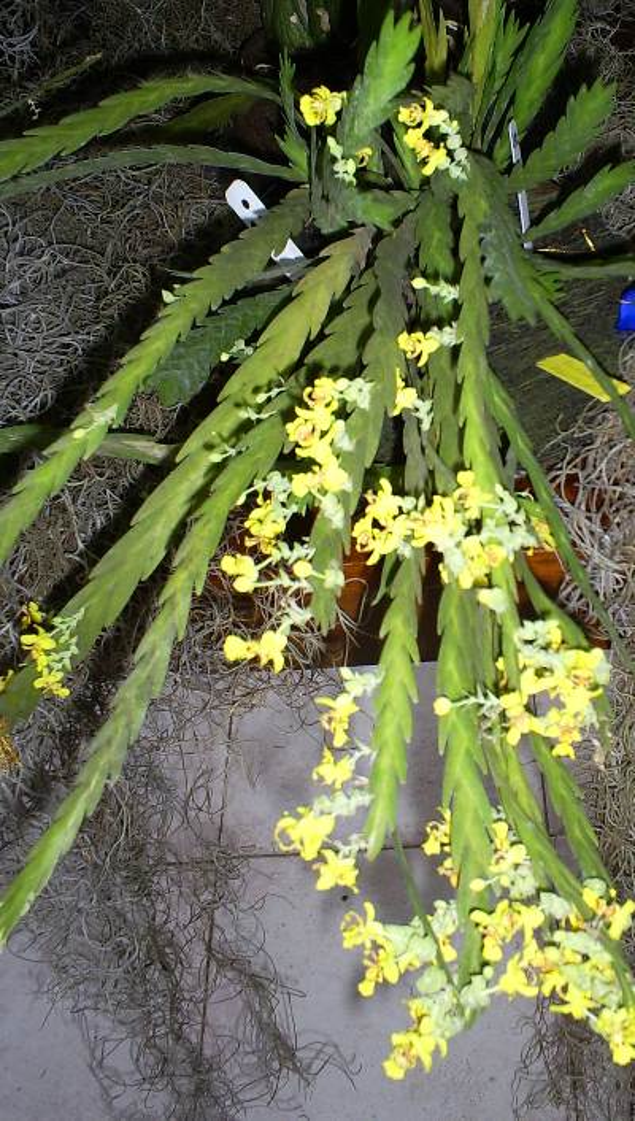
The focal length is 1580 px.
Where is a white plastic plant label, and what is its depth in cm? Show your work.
Pixel: (254, 213)
Edges: (229, 184), (292, 261)
Apparent size = sqrt((292 - 229)**2 + (261 - 184)**2) = 99 px
Actual size ~ 7.3 cm
Depth = focal length * actual size / apparent size = 1580 * 7.3 / 99 = 116.5 cm
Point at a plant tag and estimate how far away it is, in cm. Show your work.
Pixel: (521, 192)
Edges: (511, 121), (527, 248)
Apparent size = sqrt((527 - 511)**2 + (248 - 121)**2) = 128 px
Actual size ~ 9.3 cm
Depth = focal length * actual size / apparent size = 1580 * 9.3 / 128 = 114.8 cm
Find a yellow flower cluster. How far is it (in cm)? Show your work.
Pixel: (281, 507)
Edges: (250, 659), (335, 380)
Apparent size = sqrt((335 - 250)**2 + (659 - 380)**2) = 292 px
Actual size ~ 16.5 cm
Depth = focal length * actual size / apparent size = 1580 * 16.5 / 292 = 89.3 cm
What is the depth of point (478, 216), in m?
1.02
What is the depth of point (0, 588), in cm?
147.6
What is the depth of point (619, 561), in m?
1.23
